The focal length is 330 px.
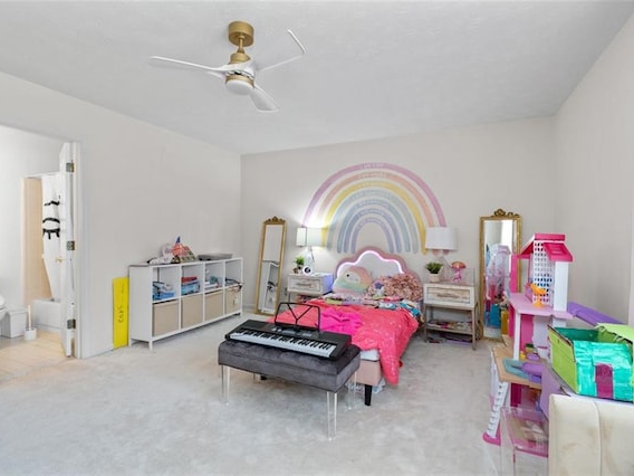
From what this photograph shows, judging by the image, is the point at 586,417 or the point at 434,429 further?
the point at 434,429

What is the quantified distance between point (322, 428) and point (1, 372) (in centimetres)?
303

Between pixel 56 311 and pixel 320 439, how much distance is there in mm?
4040

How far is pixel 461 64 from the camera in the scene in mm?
2651

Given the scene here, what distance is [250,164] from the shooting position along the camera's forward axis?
5.72 meters

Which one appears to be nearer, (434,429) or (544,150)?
(434,429)

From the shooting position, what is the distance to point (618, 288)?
7.13ft

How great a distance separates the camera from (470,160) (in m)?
4.29

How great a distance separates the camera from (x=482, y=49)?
8.00 ft

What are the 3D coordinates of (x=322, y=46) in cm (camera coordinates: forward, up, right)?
(237, 135, 3)

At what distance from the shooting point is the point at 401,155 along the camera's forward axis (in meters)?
4.63

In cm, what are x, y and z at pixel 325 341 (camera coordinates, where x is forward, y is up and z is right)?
(235, -72, 6)

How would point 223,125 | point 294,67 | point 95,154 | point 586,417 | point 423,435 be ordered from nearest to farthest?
point 586,417, point 423,435, point 294,67, point 95,154, point 223,125

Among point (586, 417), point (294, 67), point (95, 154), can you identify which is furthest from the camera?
point (95, 154)

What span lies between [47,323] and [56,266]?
2.50 ft

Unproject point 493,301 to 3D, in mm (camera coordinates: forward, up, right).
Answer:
(4139, -769, 2154)

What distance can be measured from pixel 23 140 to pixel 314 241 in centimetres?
418

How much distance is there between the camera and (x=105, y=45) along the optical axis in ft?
7.73

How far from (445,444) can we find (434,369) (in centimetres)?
121

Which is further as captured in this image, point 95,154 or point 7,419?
point 95,154

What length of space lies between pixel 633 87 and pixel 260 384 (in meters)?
3.33

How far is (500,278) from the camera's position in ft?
13.5

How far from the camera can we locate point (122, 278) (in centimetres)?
381
